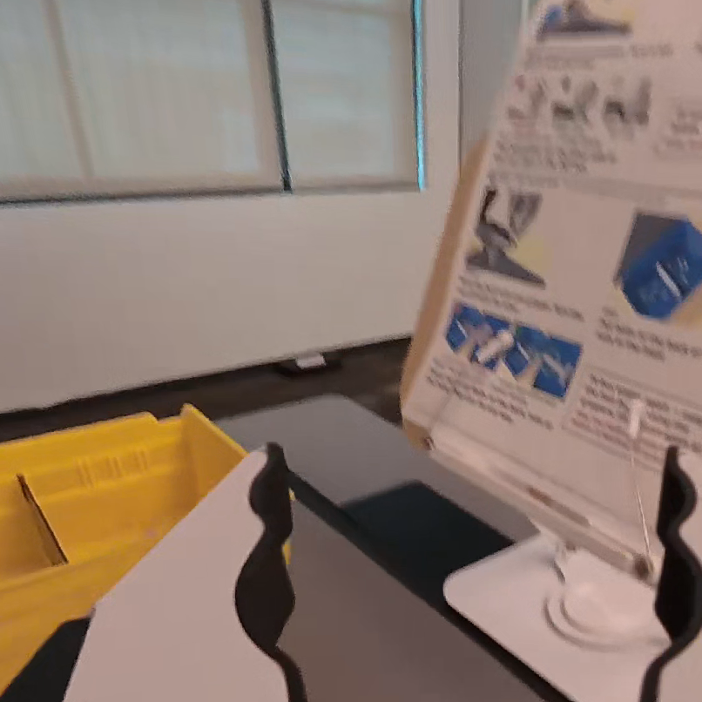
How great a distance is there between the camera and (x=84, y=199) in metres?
3.02

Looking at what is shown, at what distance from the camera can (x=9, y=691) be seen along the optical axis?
0.267 feet

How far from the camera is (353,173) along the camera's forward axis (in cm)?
358.1

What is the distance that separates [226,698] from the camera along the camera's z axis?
0.07 meters

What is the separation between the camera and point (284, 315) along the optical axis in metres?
3.47
